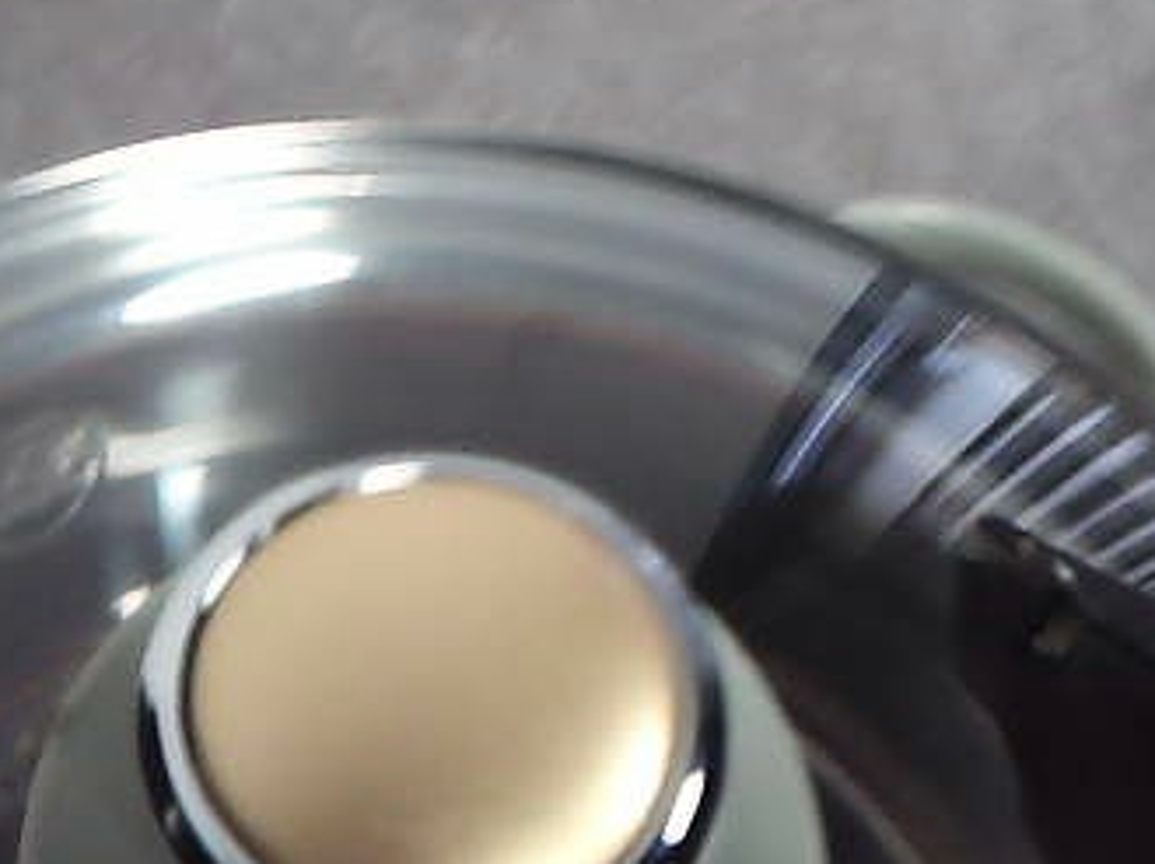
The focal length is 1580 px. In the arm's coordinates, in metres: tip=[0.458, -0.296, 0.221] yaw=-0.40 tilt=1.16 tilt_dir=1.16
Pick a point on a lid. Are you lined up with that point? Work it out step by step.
Lid: pixel (43, 386)
Spot straight below the gripper: (442, 686)
Gap right in the picture ≈ -0.052 m
Gap up in the picture ≈ 0.075 m
Picture right, in the arm's axes = (cos(yaw), sin(yaw)) = (cos(-0.40), sin(-0.40)) = (0.921, -0.389)
Picture up, in the arm's axes = (-sin(yaw), cos(yaw)) = (0.389, 0.921)
Move = gap right * picture right + gap up * picture up = -0.052 * (0.921, -0.389) + 0.075 * (0.389, 0.921) = (-0.019, 0.089) m
Goal = tip + move = (0.458, -0.296) + (-0.019, 0.089) = (0.439, -0.207) m
Distance to move = sqrt((-0.019)^2 + 0.089^2) = 0.091 m
Lined up (within 0.02 m)? 0.091 >= 0.02, so no
